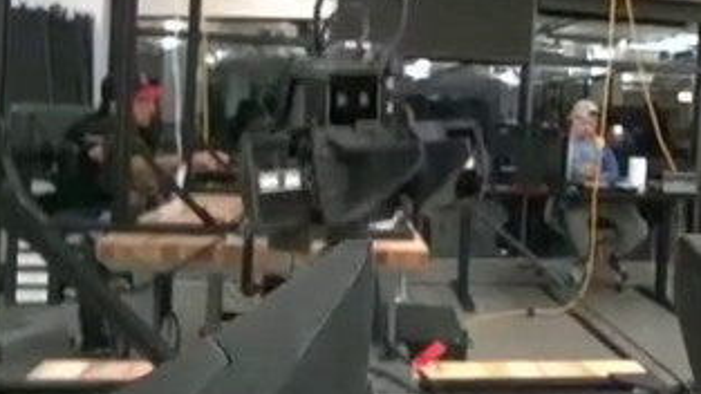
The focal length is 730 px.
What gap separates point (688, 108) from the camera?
5060 mm

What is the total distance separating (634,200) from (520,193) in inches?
29.91

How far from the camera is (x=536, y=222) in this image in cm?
491.7

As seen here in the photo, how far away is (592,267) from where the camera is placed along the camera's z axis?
480.3 centimetres

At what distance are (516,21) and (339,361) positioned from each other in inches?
212.02

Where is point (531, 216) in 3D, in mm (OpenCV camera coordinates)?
(1250, 132, 4899)

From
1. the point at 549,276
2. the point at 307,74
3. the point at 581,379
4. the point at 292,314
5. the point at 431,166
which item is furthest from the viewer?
the point at 549,276

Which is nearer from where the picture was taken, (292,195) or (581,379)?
(292,195)

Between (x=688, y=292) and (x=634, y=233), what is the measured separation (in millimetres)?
5088

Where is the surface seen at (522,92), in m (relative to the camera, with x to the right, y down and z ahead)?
(1.255, -0.754, 5.146)

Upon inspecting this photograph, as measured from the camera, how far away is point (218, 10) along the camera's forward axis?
18.196ft

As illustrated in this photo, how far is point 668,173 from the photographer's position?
15.426 feet

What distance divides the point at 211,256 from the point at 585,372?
118.7 centimetres

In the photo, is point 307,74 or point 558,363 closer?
point 307,74

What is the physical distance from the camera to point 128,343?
0.794m

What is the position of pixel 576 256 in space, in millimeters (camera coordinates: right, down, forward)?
(1562, 413, 4881)

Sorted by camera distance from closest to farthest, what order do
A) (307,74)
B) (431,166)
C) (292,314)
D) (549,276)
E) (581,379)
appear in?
1. (292,314)
2. (431,166)
3. (307,74)
4. (581,379)
5. (549,276)

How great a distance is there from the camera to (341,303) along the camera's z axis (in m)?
0.087

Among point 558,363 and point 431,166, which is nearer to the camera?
point 431,166

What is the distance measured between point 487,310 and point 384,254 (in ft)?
9.076

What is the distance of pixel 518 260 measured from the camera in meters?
5.168

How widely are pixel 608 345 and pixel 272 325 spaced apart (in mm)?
3981

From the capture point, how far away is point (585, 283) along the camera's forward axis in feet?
15.850
